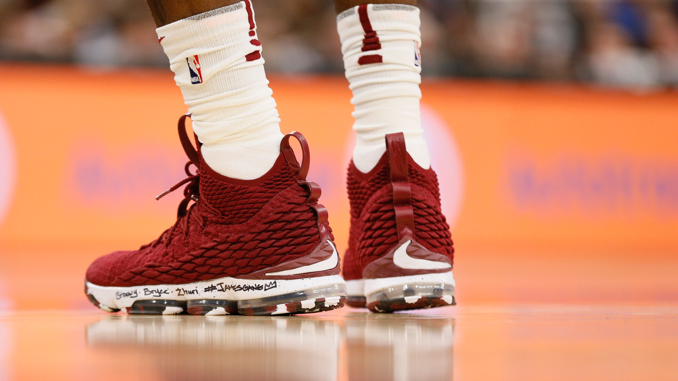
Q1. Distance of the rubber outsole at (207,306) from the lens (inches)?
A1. 49.6in

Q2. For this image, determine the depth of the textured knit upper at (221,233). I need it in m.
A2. 1.259m

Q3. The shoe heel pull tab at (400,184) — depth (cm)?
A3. 133.1cm

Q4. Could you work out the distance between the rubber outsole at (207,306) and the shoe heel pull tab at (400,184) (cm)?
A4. 29.5cm

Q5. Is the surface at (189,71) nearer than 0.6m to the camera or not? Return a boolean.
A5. false

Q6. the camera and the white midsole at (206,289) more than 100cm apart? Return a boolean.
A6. true

